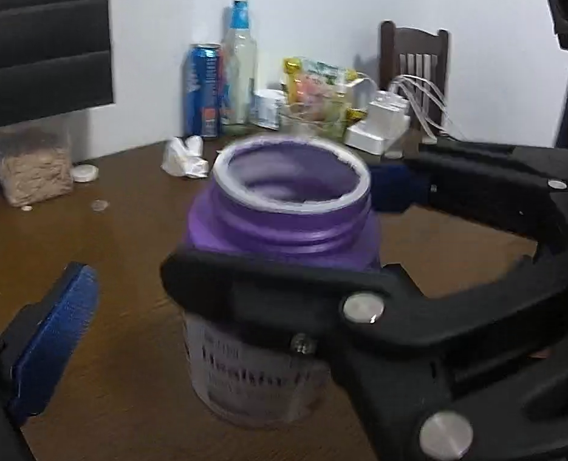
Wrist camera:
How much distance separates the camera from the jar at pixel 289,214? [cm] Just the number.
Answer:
8.6
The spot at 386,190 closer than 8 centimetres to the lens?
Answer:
No
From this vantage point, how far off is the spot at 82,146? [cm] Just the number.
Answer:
51.5
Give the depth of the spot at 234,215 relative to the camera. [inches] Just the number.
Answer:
3.5
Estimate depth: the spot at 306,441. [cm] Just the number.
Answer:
22.7
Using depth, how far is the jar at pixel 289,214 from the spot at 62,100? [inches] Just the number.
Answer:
14.7
